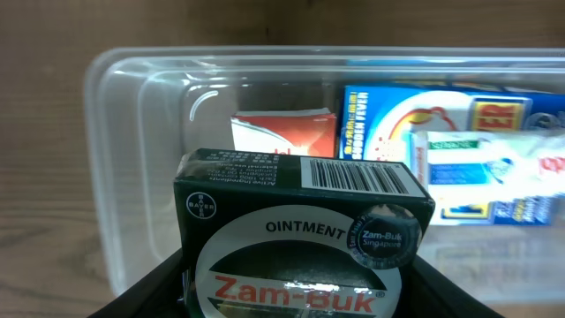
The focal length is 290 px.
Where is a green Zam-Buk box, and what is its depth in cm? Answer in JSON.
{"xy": [303, 225], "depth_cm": 6.8}
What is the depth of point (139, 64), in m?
0.126
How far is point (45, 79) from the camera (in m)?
0.215
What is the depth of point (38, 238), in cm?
24.0
